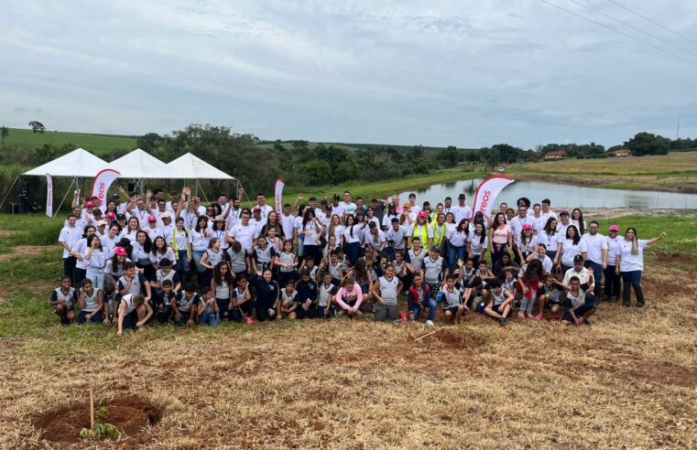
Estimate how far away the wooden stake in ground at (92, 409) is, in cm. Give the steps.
Opposite edges: (91, 387), (92, 430)
True size ≈ 39.5 cm
Size in pixels = √((92 - 91)² + (430 - 387)²) = 43 px
Focal length ≈ 480 px
Distance = focal length × true size / size in pixels = 480 × 39.5 / 43 = 440.9 cm
